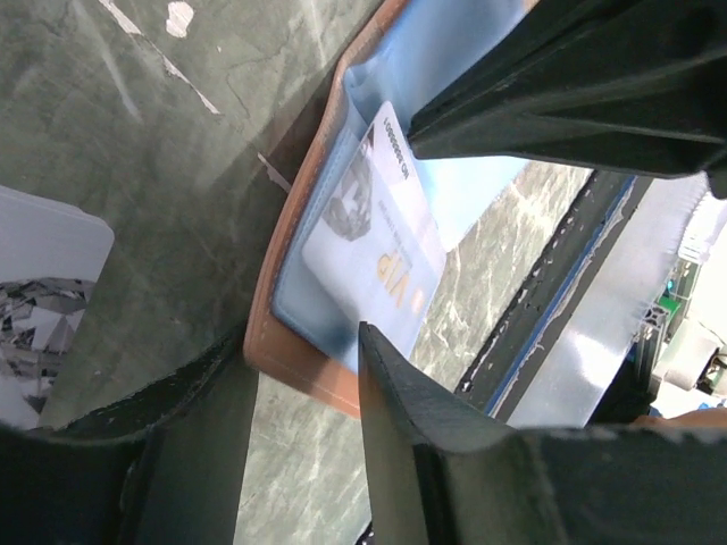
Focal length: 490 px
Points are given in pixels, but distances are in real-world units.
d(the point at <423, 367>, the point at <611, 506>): 23 cm
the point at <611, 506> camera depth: 3 cm
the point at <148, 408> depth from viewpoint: 8 cm
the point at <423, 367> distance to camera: 26 cm
